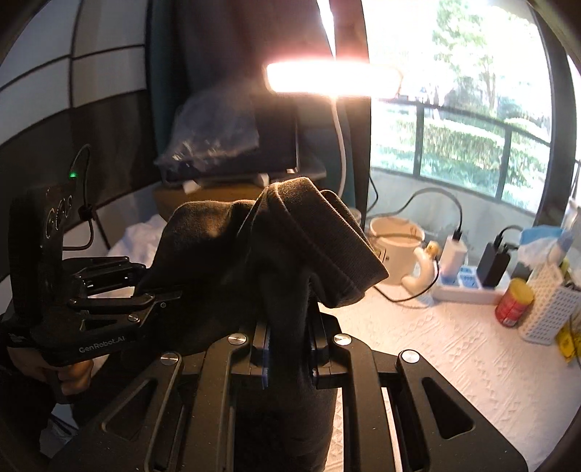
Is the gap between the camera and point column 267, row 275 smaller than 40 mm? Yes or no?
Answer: No.
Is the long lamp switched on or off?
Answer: Switched on
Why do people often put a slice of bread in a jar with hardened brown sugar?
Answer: The sugar takes up moisture from the bread and softens again.
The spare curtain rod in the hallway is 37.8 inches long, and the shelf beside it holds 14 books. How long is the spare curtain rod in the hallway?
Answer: The spare curtain rod is 37.8 inches long.
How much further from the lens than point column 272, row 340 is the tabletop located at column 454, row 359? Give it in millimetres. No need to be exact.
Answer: Approximately 97 mm.
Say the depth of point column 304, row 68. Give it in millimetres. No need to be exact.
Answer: Approximately 190 mm.
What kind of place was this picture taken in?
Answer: Indoors, at a cluttered table by a window
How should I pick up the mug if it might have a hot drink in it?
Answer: By its handle, keeping it level
